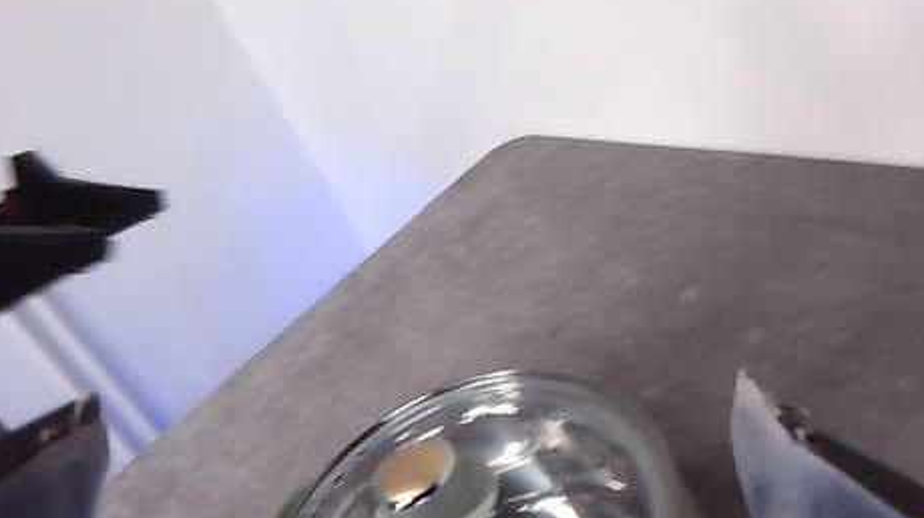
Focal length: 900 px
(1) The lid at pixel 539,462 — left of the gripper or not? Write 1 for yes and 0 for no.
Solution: 0
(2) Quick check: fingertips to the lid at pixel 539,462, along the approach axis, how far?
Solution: Approximately 33.8cm.
